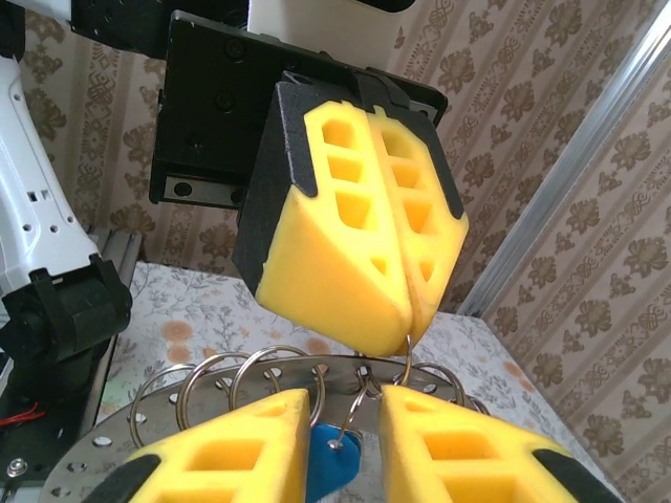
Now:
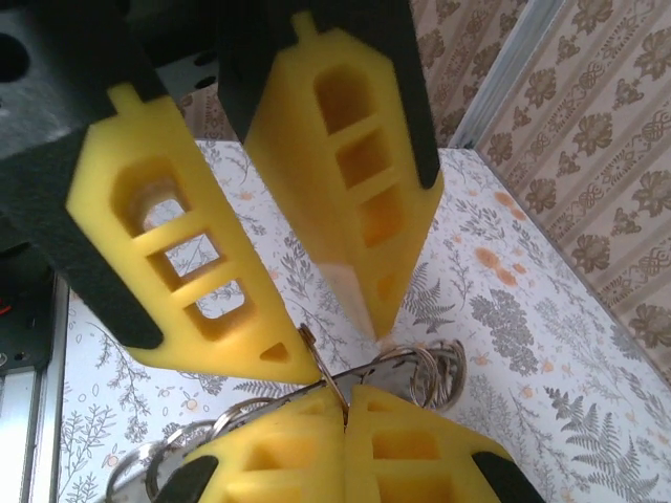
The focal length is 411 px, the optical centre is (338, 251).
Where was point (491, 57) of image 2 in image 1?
[498, 241]
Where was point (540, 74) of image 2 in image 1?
[541, 260]
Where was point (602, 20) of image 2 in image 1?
[591, 225]
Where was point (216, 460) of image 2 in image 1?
on the gripper
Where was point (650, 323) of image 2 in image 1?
out of view
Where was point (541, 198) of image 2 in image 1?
[548, 372]
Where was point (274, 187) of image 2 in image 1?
moved
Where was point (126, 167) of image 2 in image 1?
moved
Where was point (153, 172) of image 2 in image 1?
moved
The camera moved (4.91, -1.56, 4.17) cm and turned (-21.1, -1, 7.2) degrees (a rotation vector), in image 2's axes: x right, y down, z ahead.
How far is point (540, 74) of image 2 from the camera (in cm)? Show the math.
In image 1: (541, 260)
Lens distortion: small
With the camera's turn undone = (541, 260) rotated by (21.1, 1, -7.2) degrees = (555, 73)
Shift in x = 555 - 540 = 15 px
Pixels from centre = 555 - 338 = 217 px
Depth = (focal length · move right - pixels from centre · move ahead) / shift = (411 · 4.91 - 217 · 4.17) / 15 = (2018.01 - 904.89) / 15 = 1113.12 / 15 = 74.2 cm
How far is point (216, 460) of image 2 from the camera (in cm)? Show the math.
In image 1: it moves with the camera, so can't triangulate
Depth by eye ≈ 6.3 cm
